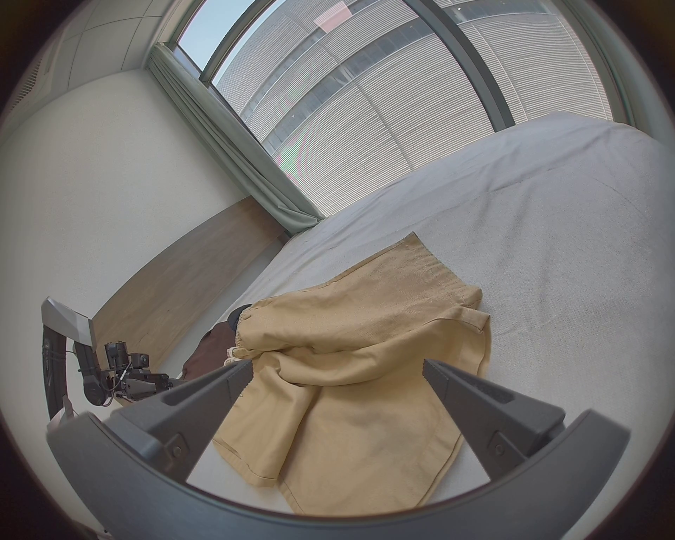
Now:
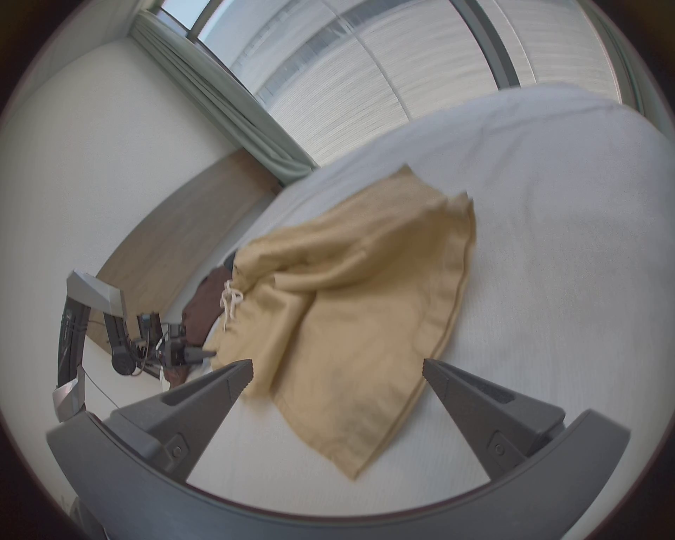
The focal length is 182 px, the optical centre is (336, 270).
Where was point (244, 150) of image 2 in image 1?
[252, 198]
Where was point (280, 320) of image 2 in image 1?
[287, 413]
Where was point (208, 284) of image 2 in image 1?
[211, 340]
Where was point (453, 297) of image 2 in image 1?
hidden
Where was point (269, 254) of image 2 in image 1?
[273, 334]
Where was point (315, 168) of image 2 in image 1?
[321, 219]
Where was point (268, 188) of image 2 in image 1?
[275, 237]
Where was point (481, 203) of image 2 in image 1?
[494, 294]
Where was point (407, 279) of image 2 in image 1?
[418, 388]
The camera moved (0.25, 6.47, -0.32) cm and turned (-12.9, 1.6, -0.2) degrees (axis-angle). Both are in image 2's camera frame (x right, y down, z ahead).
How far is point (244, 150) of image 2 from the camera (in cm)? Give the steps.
Same point in image 1: (252, 198)
Lens distortion: too large to triangulate
Depth ≈ 109.9 cm
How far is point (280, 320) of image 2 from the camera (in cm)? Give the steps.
Same point in image 1: (287, 413)
Lens distortion: too large to triangulate
Depth ≈ 20.6 cm
